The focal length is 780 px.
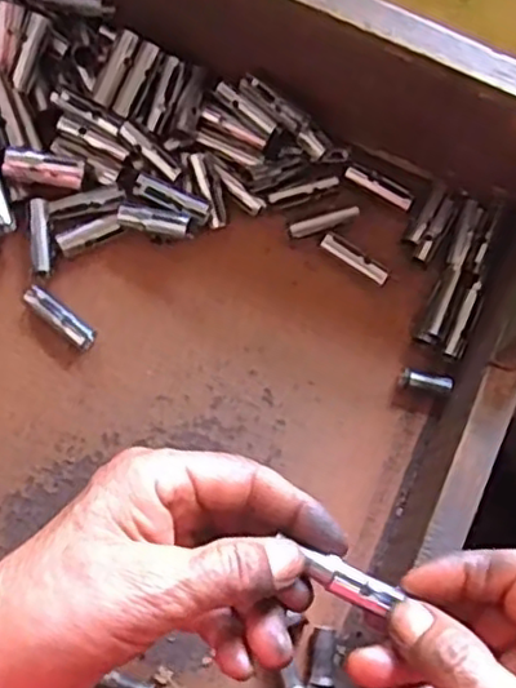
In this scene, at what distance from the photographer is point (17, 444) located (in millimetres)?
363

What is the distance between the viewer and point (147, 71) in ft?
1.245

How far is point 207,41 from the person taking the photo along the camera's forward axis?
37.4 cm

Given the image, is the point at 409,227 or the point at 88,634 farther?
the point at 409,227

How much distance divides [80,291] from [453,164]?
0.645 ft

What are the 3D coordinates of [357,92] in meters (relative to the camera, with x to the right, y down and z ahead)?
(0.050, -0.125, 0.388)

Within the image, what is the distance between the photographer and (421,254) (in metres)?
0.387

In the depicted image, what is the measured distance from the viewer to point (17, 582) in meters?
0.242

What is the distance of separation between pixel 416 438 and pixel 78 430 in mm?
161

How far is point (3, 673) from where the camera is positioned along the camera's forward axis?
23.4cm

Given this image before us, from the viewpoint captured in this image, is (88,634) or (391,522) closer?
(88,634)

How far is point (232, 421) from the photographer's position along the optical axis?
1.222 ft

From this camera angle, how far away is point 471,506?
0.315 metres

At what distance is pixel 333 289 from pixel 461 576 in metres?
0.163

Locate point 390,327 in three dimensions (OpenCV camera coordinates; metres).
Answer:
(0.066, -0.008, 0.386)

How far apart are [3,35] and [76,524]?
0.250 metres

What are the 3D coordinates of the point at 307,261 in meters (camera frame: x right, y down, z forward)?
(0.025, -0.041, 0.389)

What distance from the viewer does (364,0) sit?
0.325 m

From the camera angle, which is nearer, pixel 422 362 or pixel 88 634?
pixel 88 634

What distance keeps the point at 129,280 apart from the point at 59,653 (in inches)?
7.65

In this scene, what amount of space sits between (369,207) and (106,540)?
0.724ft
